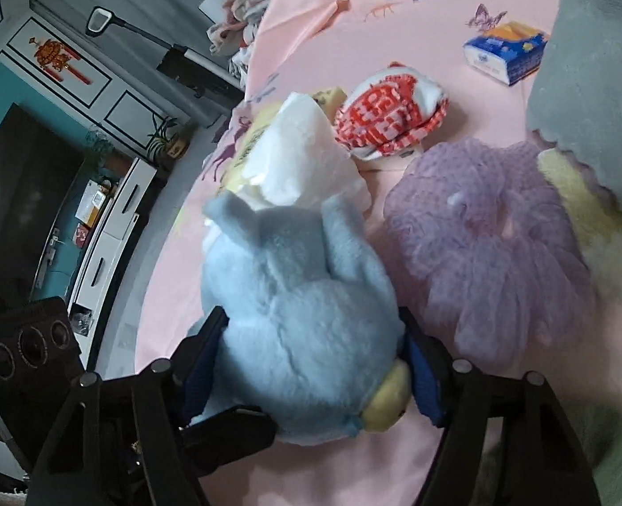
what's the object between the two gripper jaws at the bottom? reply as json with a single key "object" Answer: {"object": "light blue plush toy"}
Let me know the depth of the point at (392, 115). I need it in mm. Answer: The point at (392, 115) has a depth from the camera of 132 mm.
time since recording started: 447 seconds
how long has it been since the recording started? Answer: it's been 447 seconds since the recording started.
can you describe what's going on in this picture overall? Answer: a black two-jawed gripper is reaching around a light blue plush toy on a pink bedsheet. nearby are a fluffy purple mesh item, a red and white bundle, some crumpled white material and a small blue pack. the view is tilted, with a white cabinet, a dark tv and some plants in the room on the left.
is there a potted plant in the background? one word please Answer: yes
